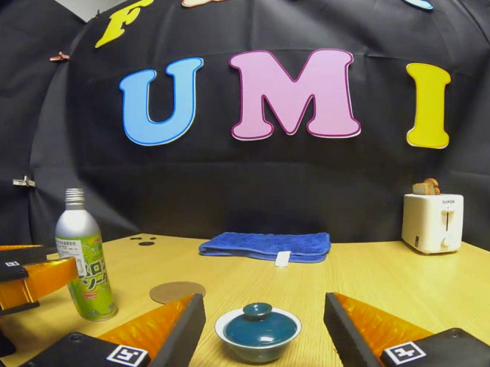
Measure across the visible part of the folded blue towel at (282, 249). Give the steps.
Physical size: about 36.2 cm
Opposite edges: (198, 249), (330, 249)
Size in pixels = 330 - 198 = 132 px
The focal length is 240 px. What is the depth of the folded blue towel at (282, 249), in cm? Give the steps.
Depth = focal length * physical size / size in pixels = 240 * 36.2 / 132 = 65.8 cm
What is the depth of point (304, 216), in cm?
72.7
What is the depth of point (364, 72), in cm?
56.7
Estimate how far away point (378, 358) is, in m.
0.065
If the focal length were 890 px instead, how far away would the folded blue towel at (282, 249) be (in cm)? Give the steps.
Depth = focal length * physical size / size in pixels = 890 * 36.2 / 132 = 244.1 cm
